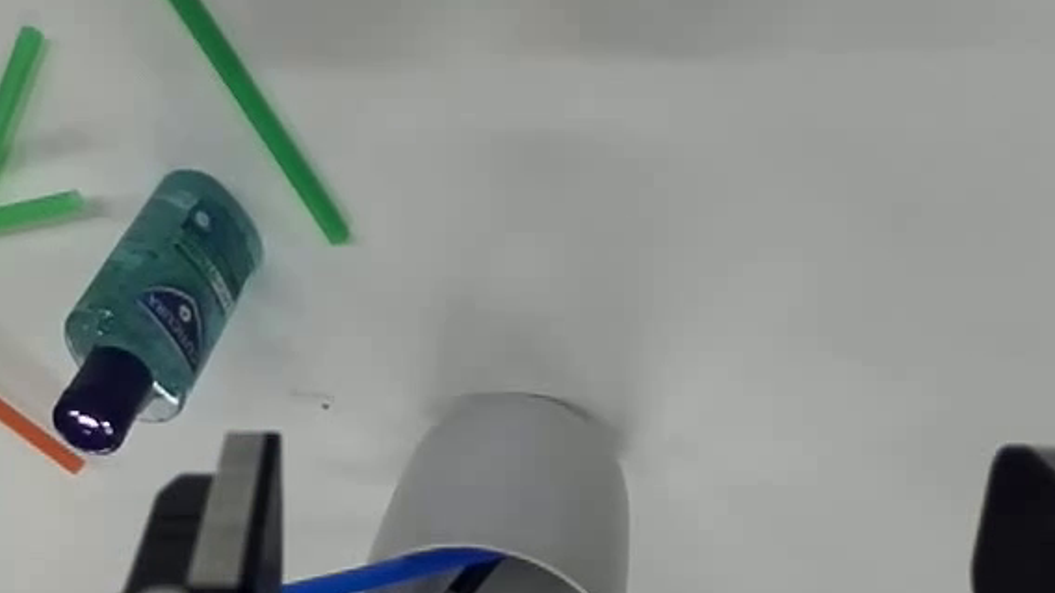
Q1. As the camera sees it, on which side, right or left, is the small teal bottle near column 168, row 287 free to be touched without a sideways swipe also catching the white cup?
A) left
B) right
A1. A) left

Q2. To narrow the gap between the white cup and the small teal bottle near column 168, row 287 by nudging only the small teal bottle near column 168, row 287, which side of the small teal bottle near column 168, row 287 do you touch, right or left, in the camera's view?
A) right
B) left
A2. B) left

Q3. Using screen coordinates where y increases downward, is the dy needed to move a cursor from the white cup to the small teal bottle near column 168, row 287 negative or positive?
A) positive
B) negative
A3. B) negative

